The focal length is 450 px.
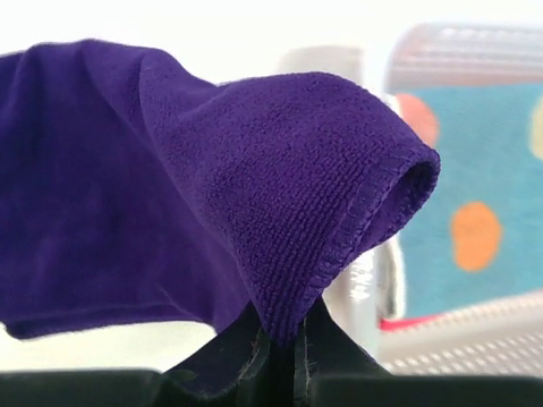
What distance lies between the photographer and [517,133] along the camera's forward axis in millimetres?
265

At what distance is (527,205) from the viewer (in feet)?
0.911

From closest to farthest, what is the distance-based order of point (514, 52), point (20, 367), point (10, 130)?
point (10, 130), point (514, 52), point (20, 367)

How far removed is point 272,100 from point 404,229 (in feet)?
0.499

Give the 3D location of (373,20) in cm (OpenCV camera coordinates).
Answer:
(6.9, -12.3, 30.5)

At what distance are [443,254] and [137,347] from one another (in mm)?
207

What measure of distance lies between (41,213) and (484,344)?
0.346m

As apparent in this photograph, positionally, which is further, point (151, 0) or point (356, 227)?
point (151, 0)

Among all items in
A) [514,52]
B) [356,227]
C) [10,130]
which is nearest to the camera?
[356,227]

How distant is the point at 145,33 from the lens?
272mm

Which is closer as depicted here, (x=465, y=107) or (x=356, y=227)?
(x=356, y=227)

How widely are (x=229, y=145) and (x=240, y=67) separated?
178 millimetres

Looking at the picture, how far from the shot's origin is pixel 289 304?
0.323 ft

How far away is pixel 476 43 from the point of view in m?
0.233

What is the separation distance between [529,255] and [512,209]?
0.040 metres

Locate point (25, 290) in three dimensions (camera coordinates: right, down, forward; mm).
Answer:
(-108, 39, 203)

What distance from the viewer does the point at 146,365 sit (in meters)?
0.301

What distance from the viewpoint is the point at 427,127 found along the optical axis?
0.807 feet

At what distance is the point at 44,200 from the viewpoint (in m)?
0.205

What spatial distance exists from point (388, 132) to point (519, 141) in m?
0.201

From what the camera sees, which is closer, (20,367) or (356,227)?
(356,227)

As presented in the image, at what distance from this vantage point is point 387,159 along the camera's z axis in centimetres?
10.4

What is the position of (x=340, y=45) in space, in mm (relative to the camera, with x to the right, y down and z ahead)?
(46, -104, 302)
